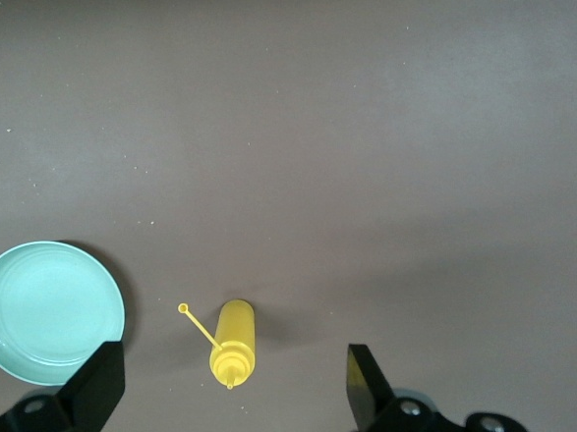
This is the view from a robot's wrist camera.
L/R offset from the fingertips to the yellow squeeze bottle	2.0 centimeters to the left.
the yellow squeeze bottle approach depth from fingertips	21.3 centimeters.
